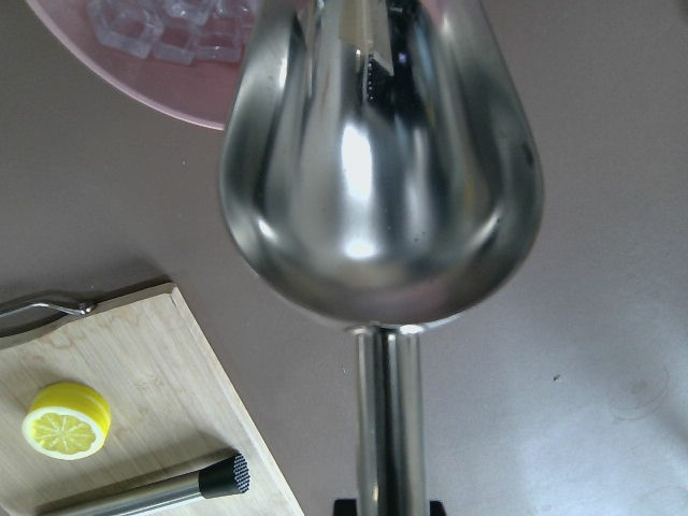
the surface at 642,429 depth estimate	0.49 meters
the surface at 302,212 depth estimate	0.11 meters
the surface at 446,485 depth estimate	0.51 meters
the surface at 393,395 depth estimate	0.11 meters
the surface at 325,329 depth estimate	0.40 meters
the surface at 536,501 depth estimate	0.53 meters
